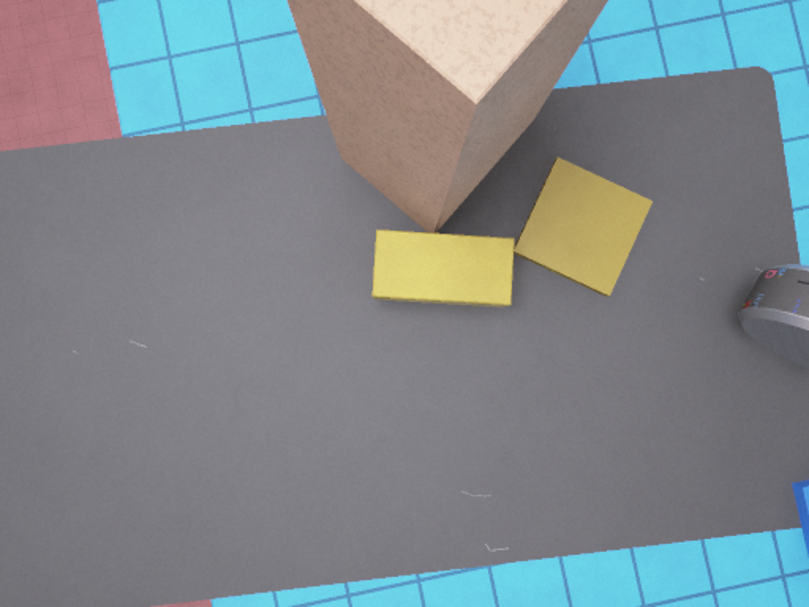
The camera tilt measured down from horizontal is 87 degrees.
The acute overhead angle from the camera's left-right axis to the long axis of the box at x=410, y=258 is 4 degrees.
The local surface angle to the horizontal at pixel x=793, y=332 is 89 degrees.
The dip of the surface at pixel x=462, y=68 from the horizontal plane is 0 degrees.
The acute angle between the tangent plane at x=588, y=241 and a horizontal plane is 0 degrees.
